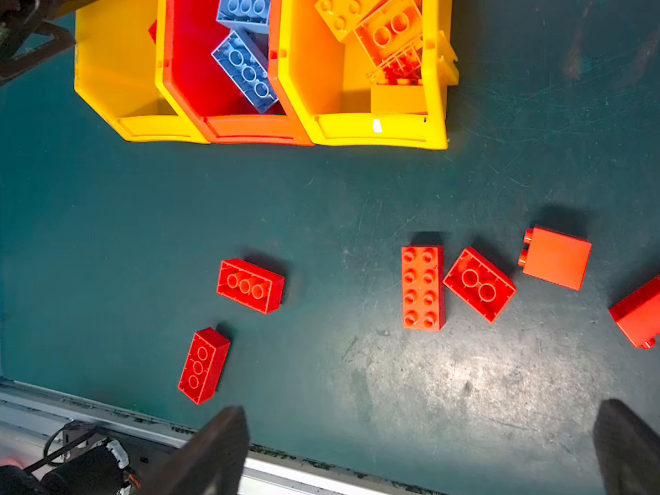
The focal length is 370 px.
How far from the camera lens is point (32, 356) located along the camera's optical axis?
2.051 ft

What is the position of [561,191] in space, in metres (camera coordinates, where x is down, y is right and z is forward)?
(-0.039, 0.174, 0.250)

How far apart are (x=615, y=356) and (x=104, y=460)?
53.4 centimetres

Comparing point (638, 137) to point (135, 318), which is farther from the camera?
point (135, 318)

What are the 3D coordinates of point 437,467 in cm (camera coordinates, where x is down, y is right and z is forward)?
(17.6, 9.4, 32.3)

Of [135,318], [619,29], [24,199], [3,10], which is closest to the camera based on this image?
[619,29]

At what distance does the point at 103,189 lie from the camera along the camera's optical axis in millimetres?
521

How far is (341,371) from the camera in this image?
0.365 metres

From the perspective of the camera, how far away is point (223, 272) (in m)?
0.402

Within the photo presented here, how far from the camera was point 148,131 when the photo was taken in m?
0.426

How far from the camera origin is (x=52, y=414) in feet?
1.993

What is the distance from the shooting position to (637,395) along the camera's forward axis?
0.237 meters

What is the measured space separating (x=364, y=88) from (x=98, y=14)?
0.271 meters

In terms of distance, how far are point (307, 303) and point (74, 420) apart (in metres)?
0.384

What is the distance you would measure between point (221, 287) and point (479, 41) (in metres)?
0.321

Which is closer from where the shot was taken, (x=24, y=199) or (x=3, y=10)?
(x=3, y=10)

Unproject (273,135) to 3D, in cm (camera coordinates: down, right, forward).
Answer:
(-9.5, -4.7, 34.4)

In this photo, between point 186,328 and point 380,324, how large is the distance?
23.6 centimetres

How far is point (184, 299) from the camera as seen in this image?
46.3 cm

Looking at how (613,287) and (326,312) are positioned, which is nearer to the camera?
(613,287)

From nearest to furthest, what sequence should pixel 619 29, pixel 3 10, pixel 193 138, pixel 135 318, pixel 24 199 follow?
pixel 619 29 → pixel 3 10 → pixel 193 138 → pixel 135 318 → pixel 24 199

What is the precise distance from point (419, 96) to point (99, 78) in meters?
0.331

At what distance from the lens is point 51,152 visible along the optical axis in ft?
1.876
